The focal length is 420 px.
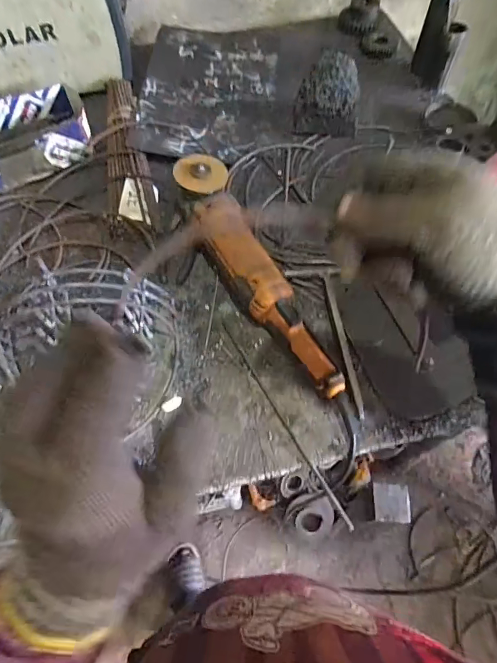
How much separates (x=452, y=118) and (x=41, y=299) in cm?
74.8

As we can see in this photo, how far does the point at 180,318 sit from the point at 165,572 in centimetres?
88.1

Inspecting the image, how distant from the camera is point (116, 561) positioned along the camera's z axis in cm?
21.3

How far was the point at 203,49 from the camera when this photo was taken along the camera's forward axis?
86.6 cm

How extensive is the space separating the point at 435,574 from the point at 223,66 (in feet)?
4.482

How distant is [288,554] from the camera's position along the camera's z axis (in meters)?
1.193

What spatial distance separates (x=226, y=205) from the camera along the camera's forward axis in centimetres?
59.0

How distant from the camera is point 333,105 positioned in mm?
702

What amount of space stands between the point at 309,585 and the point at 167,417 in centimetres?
23.3

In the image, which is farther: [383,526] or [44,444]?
[383,526]

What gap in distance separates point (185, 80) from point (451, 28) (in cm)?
48.5

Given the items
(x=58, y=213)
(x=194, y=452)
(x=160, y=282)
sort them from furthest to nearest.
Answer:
(x=58, y=213), (x=160, y=282), (x=194, y=452)

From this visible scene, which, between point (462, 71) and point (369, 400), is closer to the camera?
point (369, 400)

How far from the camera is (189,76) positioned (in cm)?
81.4

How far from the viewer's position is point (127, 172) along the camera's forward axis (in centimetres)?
67.1

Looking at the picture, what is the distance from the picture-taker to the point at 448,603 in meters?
1.118

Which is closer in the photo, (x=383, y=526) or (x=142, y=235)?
(x=142, y=235)

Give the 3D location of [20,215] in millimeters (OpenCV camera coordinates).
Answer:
(-358, -182, 662)

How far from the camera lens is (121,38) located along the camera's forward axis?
751 millimetres

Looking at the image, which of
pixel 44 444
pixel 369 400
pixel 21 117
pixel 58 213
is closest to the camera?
pixel 44 444

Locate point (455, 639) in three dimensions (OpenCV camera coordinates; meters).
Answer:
(0.530, 0.789, 1.082)

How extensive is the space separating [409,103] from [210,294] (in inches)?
21.14

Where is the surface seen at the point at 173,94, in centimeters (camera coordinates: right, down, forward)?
(-13.8, -43.6, 77.8)
